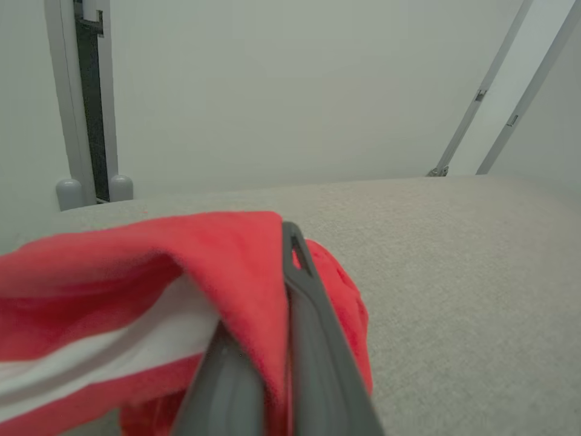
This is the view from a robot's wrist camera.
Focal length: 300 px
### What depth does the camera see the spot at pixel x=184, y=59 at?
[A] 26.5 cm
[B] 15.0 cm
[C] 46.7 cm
C

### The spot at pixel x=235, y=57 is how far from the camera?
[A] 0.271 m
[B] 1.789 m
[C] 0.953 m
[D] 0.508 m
D

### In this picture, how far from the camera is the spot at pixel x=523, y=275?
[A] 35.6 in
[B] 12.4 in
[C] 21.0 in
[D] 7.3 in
B

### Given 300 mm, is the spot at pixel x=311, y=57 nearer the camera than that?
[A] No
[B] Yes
A

